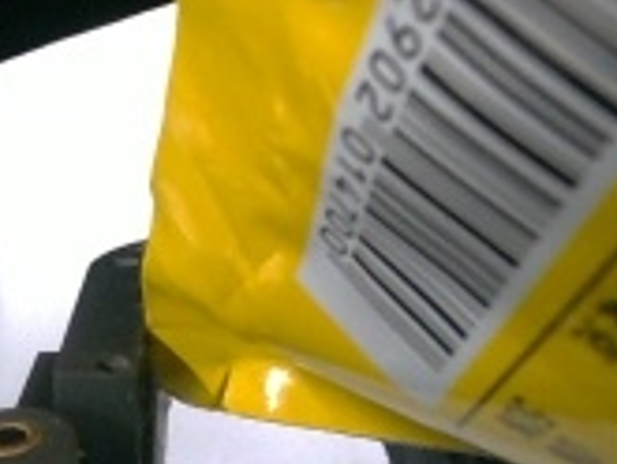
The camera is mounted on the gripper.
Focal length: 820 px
### Tell me the distance from the camera to point (282, 282). Report lengths in centimeters.
7.0

### Tell me the distance from the camera to point (297, 387). Report lengths in centimeters.
7.8

### Tell me the distance from the camera to point (439, 387). Report lengths in centimeters.
6.4

